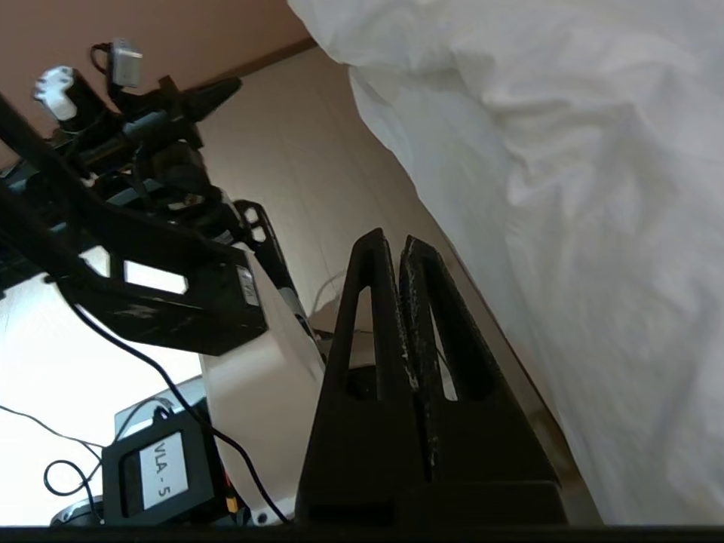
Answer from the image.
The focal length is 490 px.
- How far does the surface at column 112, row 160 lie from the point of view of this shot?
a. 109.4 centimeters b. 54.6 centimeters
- b
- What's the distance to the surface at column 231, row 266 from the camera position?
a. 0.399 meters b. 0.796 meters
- a
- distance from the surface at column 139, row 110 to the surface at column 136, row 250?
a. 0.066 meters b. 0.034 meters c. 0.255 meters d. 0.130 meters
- c
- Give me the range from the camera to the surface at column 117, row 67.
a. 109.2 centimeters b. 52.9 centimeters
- b
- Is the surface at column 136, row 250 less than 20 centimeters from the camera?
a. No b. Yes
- a
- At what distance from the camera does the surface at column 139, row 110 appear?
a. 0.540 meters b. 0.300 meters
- a
